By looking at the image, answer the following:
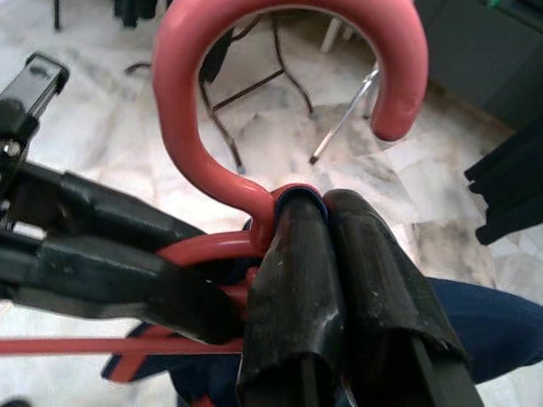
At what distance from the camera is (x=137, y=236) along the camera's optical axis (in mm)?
120

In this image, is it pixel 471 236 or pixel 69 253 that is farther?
pixel 471 236

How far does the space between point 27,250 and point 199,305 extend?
1.92 inches

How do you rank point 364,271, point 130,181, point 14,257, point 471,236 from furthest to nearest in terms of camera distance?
1. point 471,236
2. point 130,181
3. point 14,257
4. point 364,271

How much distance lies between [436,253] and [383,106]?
3.789 feet

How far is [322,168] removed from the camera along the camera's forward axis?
1197mm

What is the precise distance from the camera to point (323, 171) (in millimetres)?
1187

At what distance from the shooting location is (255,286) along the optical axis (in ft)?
0.210

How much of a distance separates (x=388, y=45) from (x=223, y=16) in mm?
33

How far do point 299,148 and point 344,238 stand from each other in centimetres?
116.7

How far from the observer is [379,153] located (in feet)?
4.342

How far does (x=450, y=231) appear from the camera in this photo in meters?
1.178

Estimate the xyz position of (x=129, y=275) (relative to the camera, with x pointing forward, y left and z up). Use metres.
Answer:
(0.095, 0.040, -0.021)

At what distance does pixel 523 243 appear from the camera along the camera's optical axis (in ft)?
4.068

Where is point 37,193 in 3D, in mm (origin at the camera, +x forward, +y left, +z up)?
(137, 95, 2)

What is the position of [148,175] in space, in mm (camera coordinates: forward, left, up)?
(1019, 376, 73)

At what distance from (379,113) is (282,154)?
1.106m

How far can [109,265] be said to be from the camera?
95mm

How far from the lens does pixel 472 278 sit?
1.082 m

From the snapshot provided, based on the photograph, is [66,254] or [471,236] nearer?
[66,254]

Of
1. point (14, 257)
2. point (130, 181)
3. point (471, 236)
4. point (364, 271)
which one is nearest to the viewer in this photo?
point (364, 271)

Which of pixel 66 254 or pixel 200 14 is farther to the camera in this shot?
pixel 66 254

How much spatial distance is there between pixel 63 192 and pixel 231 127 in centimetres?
108.6
